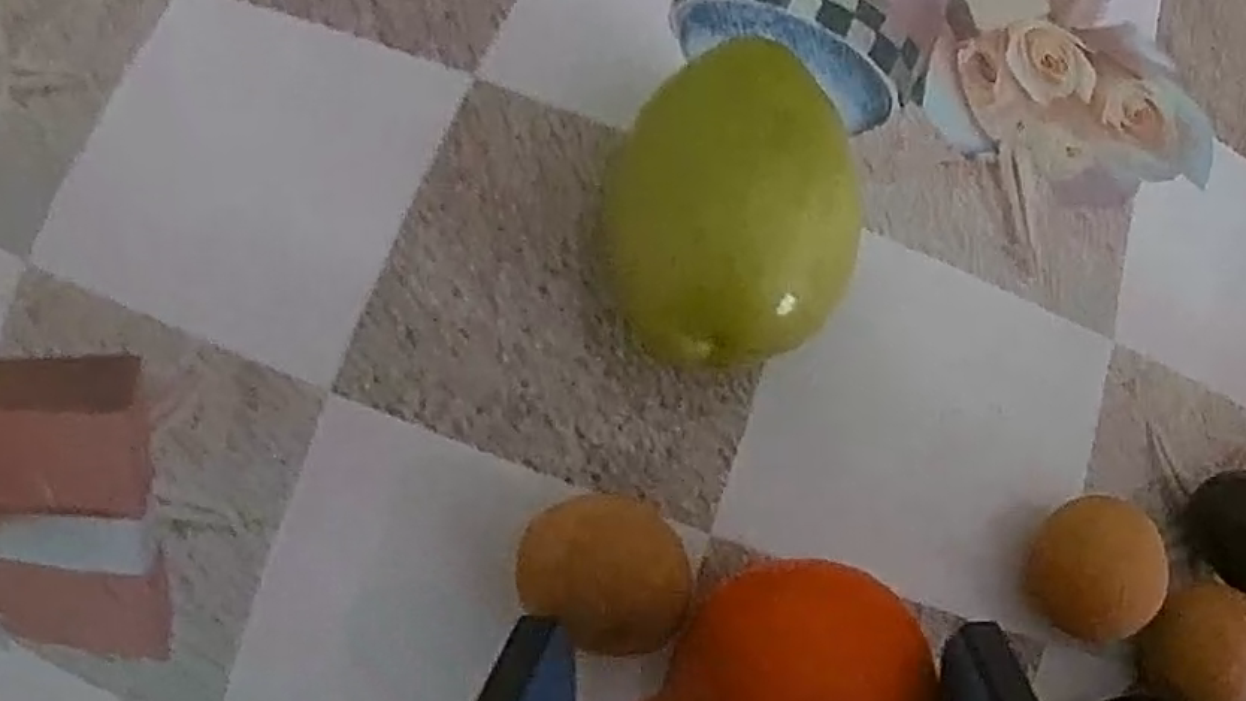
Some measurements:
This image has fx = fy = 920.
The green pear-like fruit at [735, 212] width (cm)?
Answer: 3.8 centimeters
